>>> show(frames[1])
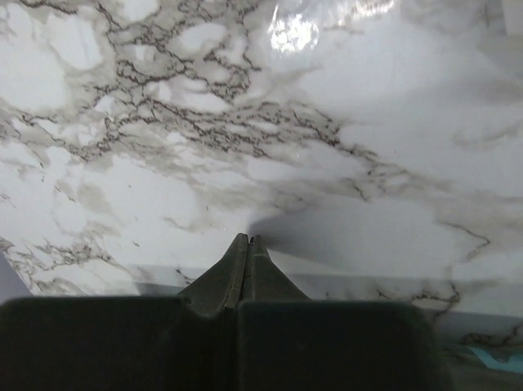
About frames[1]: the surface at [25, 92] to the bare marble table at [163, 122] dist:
9.7 centimeters
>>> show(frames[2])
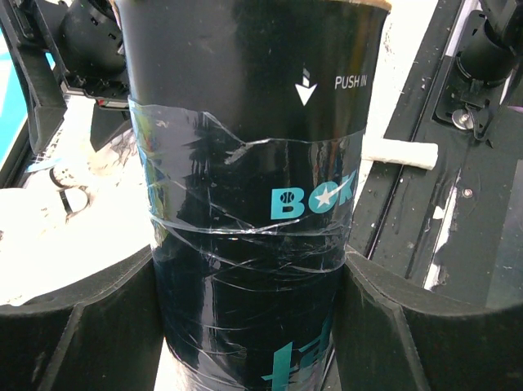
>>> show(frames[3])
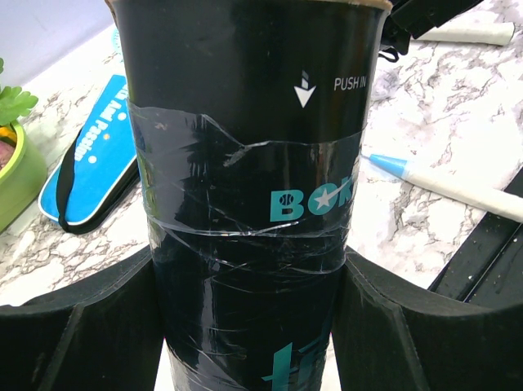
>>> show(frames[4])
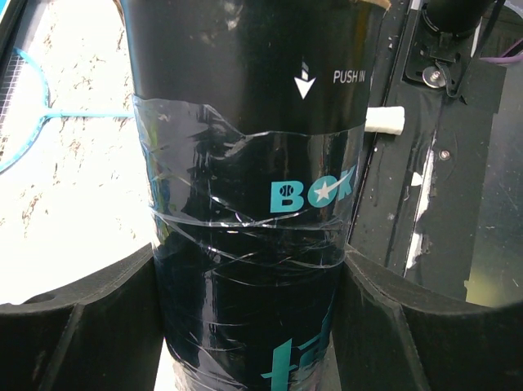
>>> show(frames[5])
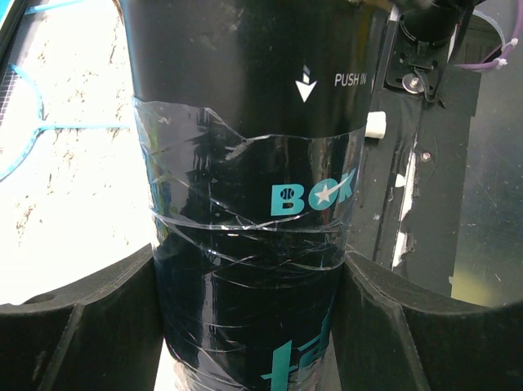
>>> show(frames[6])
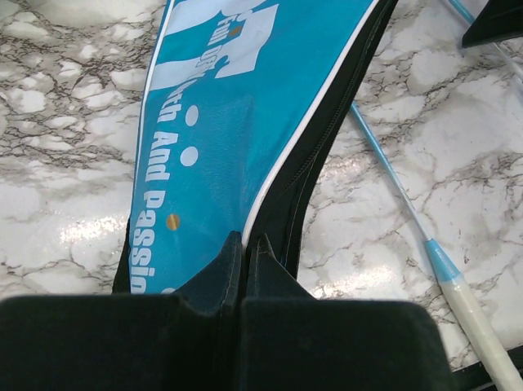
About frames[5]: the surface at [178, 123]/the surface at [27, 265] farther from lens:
The surface at [27, 265]
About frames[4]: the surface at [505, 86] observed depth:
37.5 centimeters
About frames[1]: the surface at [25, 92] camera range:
17.5 centimeters
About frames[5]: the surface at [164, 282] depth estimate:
9.7 centimeters
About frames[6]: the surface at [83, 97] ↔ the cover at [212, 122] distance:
19.6 centimeters
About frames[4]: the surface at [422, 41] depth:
39.2 centimeters
